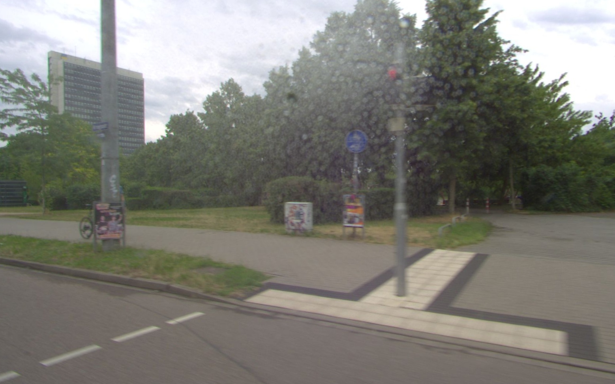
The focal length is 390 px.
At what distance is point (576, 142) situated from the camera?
26062 millimetres

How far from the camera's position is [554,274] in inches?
241

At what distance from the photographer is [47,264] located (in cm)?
859

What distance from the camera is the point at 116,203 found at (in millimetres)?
10091

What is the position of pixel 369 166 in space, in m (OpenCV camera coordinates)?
(3.41, -1.32, 21.06)

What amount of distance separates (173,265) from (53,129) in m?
22.5

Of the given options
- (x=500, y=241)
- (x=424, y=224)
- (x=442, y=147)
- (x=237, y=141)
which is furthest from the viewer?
(x=237, y=141)

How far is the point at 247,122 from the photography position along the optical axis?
3967 cm

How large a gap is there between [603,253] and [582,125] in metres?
25.5

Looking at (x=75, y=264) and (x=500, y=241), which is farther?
(x=500, y=241)

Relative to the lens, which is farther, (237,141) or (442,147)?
(237,141)

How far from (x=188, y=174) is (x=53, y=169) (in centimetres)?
2273

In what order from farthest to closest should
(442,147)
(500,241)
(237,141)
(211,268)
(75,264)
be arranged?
(237,141) → (442,147) → (500,241) → (75,264) → (211,268)

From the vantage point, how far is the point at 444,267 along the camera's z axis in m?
7.00

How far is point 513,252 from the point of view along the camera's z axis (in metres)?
8.47

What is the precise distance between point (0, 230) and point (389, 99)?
1647 centimetres

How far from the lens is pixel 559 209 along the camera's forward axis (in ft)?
67.3

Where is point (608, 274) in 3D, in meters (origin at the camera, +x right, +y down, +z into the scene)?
(4.89, 1.30, 5.94)

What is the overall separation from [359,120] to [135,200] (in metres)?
19.2

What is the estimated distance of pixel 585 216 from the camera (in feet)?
61.6

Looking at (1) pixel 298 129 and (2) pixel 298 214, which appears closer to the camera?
(2) pixel 298 214

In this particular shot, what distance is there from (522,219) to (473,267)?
12.8 metres

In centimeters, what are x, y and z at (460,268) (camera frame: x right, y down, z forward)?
(280, 134, 689)
